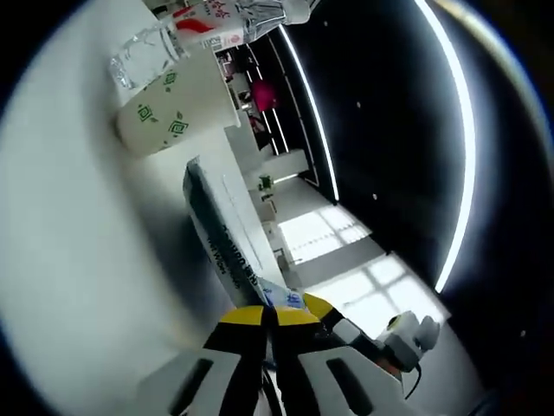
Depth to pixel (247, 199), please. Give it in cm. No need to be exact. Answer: 79
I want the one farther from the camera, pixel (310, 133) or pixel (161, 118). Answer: pixel (310, 133)
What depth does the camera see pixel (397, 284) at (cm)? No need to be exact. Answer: 217
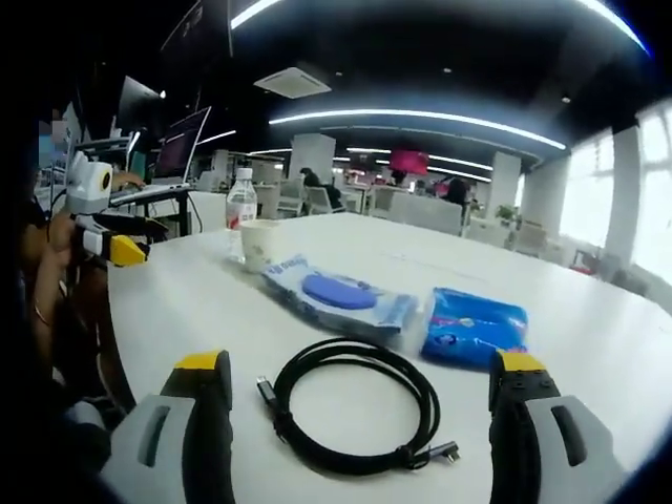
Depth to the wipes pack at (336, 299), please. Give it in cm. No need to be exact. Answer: 28
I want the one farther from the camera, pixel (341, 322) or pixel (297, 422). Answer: pixel (341, 322)
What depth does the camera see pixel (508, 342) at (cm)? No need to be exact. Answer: 19
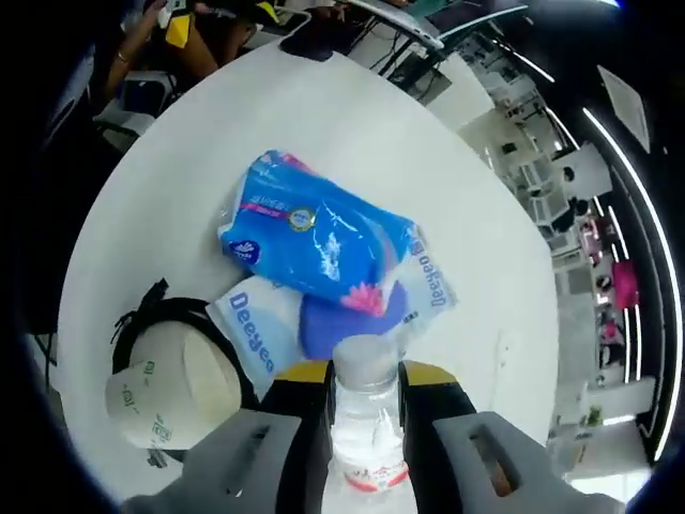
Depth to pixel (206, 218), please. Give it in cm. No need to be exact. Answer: 15
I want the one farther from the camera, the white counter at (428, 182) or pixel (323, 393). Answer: white counter at (428, 182)
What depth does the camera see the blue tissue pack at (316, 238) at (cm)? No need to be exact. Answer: 15
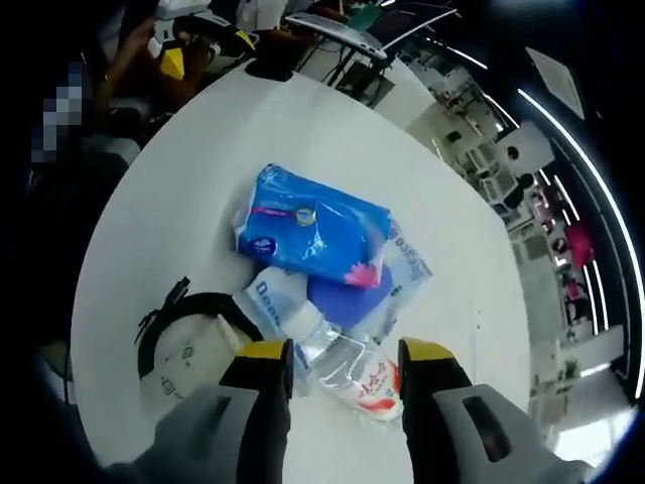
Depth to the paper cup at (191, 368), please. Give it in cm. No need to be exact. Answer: 12
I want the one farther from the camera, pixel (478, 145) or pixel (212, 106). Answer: pixel (478, 145)
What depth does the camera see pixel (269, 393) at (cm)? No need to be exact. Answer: 6
